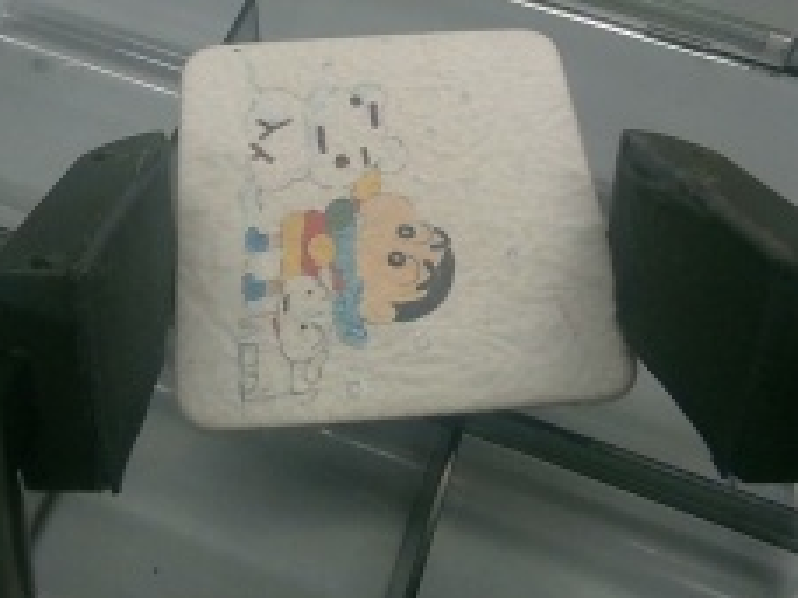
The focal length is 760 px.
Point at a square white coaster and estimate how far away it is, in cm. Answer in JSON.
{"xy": [397, 264], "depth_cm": 8.9}
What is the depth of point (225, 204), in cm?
9.2
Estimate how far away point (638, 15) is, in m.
0.124
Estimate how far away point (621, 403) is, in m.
0.136
